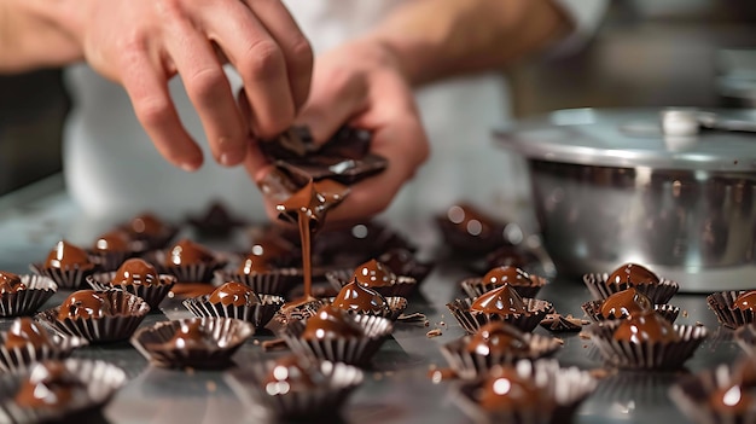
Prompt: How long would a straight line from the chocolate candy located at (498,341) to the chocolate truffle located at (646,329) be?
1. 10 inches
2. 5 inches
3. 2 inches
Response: 3

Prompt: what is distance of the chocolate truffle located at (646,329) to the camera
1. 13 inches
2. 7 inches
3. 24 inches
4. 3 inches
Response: 3

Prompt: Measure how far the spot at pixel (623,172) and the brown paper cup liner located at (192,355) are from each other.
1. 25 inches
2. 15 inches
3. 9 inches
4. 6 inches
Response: 3

